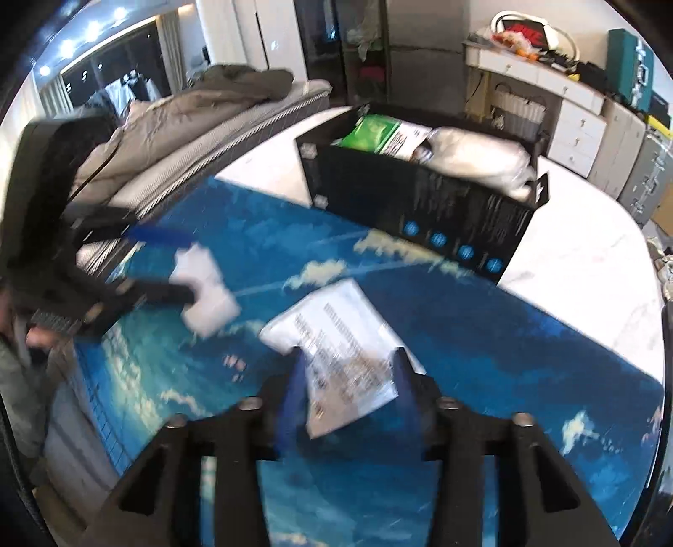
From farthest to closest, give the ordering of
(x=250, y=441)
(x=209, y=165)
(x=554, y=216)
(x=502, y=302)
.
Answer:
(x=209, y=165), (x=554, y=216), (x=502, y=302), (x=250, y=441)

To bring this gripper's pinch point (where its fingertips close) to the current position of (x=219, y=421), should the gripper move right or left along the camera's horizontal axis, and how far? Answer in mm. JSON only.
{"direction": "left", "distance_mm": 42}

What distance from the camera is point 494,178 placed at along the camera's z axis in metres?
0.11

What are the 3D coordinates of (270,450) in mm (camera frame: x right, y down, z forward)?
(-23, 47, 64)

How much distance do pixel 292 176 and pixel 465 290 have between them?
21.8 centimetres

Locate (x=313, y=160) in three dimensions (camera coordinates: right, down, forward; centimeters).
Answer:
(-2.6, -9.6, 17.4)

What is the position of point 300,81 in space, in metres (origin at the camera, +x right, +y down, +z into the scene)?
(-0.221, -0.979, 0.905)

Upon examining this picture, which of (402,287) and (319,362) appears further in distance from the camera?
(402,287)

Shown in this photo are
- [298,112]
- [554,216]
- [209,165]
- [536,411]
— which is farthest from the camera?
[298,112]

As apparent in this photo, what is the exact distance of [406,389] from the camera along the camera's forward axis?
97 mm

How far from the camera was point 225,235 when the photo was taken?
0.22 m

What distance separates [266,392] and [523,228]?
0.494 feet

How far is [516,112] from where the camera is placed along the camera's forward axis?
112.7cm

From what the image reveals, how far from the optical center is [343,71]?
1542mm

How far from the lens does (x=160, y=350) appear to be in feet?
0.53

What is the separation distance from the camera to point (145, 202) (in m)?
0.54

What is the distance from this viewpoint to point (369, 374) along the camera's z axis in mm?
137

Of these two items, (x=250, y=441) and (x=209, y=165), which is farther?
(x=209, y=165)

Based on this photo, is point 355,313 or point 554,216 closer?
point 355,313

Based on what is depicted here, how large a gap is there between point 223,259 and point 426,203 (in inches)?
6.64

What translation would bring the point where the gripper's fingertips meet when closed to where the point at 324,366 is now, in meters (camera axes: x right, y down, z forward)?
(-0.015, 0.006, 0.013)

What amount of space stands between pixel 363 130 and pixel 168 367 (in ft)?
0.76

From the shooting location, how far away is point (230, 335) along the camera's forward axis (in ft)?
0.54

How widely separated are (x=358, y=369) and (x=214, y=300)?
0.10 metres

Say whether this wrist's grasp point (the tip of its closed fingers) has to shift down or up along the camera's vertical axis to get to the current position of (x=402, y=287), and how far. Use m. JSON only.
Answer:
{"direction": "up", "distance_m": 0.039}

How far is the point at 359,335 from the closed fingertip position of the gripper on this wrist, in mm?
25

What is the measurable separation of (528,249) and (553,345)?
88 mm
